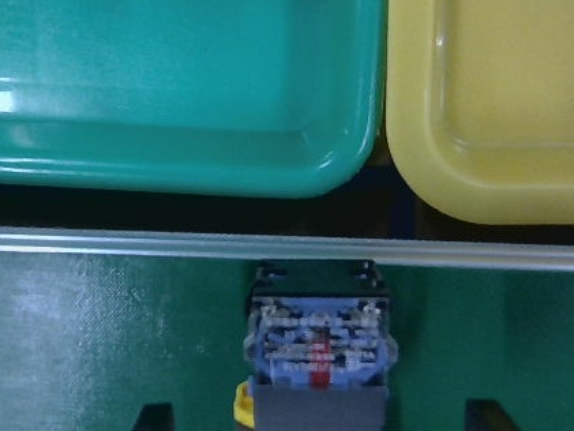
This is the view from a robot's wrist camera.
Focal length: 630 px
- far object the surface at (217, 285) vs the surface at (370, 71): the surface at (370, 71)
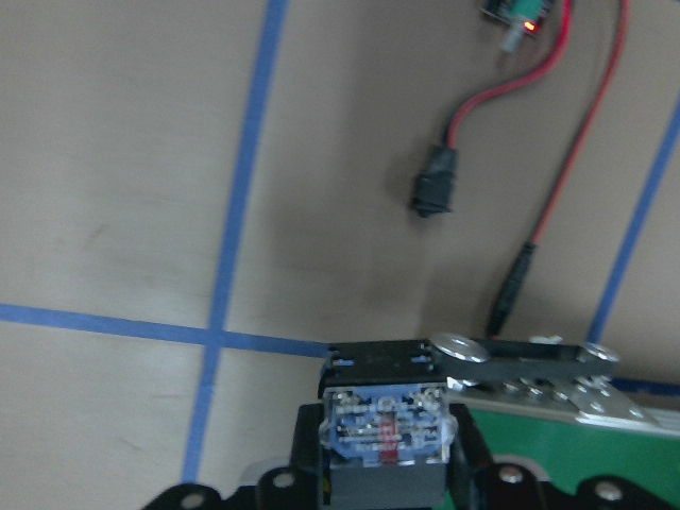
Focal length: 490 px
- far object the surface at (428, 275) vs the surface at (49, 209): the surface at (428, 275)
